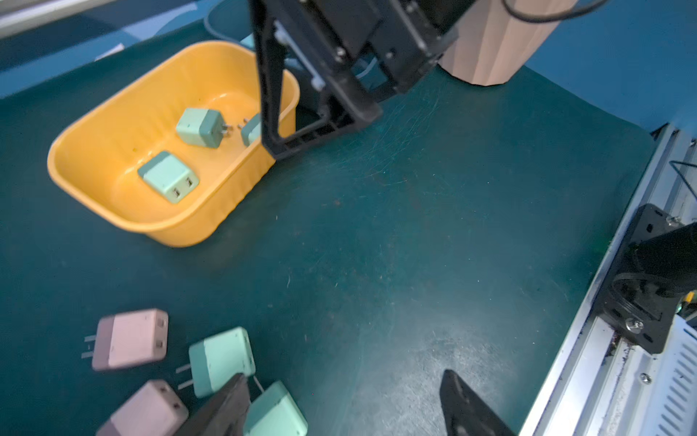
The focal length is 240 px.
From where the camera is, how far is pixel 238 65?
32.5 centimetres

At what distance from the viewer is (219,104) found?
1.105ft

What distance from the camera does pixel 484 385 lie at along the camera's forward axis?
9.24 inches

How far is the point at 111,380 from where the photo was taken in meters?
0.211

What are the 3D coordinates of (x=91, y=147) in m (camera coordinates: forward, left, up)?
(0.245, 0.255, 0.080)

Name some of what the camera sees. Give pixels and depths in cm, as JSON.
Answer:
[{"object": "loose green plugs", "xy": [220, 360], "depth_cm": 20.2}]

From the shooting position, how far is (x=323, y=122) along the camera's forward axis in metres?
0.111

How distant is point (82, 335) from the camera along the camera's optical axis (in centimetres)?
22.2

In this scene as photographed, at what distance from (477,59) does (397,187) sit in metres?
0.243

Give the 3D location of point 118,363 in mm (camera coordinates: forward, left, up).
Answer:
(196, 183, -99)

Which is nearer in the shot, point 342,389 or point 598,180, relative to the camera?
point 342,389

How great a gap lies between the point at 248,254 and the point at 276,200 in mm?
68

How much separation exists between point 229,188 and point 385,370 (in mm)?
226

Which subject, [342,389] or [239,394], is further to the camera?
[342,389]

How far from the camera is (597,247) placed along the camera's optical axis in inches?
11.97

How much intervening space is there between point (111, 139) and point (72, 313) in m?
0.166

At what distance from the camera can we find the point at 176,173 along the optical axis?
0.857ft

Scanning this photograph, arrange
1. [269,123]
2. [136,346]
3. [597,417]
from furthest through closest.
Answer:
[597,417] > [136,346] > [269,123]
